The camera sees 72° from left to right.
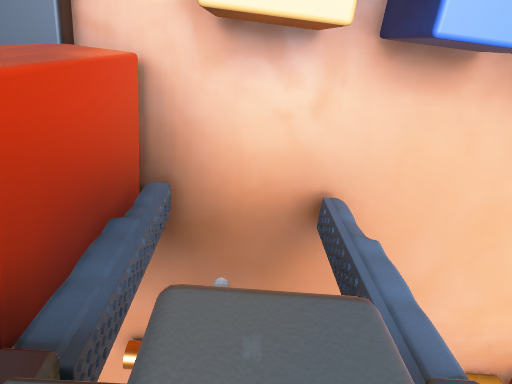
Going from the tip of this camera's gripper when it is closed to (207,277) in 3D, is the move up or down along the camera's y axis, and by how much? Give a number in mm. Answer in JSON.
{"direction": "down", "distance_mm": 41}

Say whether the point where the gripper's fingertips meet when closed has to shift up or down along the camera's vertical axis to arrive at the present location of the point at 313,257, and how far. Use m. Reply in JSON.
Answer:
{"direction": "down", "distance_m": 0.029}

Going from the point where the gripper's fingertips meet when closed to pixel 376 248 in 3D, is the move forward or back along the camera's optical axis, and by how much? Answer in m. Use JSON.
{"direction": "back", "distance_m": 0.041}

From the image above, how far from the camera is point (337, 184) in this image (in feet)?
0.580

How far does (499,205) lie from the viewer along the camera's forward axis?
7.19 inches

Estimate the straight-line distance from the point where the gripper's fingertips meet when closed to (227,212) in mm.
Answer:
17

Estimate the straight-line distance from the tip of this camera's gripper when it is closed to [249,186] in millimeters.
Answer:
13

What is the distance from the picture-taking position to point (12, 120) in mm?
68

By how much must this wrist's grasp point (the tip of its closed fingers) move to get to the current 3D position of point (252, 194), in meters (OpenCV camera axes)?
(0.003, -0.005, 0.010)

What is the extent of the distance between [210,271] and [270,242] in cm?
3.8

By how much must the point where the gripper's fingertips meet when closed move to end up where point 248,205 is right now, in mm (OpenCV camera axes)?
(1, 0, 12)

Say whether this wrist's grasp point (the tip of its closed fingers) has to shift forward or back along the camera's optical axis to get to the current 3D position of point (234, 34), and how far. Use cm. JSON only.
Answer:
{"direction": "back", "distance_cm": 1.9}

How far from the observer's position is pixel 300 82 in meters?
0.157

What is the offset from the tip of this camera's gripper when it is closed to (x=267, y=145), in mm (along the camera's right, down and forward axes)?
(10, -29, 0)

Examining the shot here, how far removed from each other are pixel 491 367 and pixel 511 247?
92mm

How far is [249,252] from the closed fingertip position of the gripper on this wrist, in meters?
0.035

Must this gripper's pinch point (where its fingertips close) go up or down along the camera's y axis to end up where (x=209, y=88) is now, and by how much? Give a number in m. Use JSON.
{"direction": "up", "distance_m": 0.053}

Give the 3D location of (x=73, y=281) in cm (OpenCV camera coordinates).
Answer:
(-4.9, 2.4, 9.4)

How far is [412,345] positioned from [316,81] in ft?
0.370

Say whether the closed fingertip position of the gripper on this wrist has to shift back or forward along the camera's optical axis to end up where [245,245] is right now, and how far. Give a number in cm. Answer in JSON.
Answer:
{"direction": "forward", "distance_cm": 2.2}
